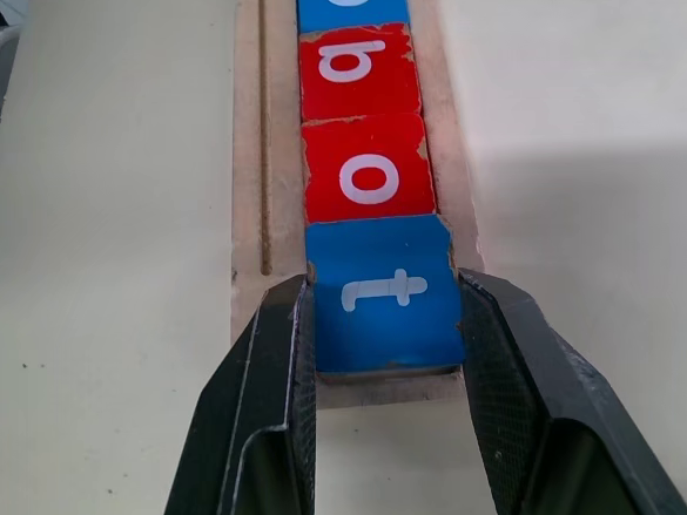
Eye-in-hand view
please estimate depth for the surface at x=183, y=473
Approximately 55mm.
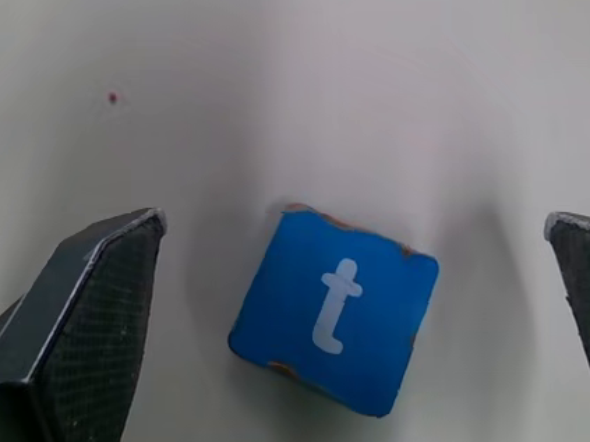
please estimate depth for the surface at x=313, y=359
Approximately 96mm.
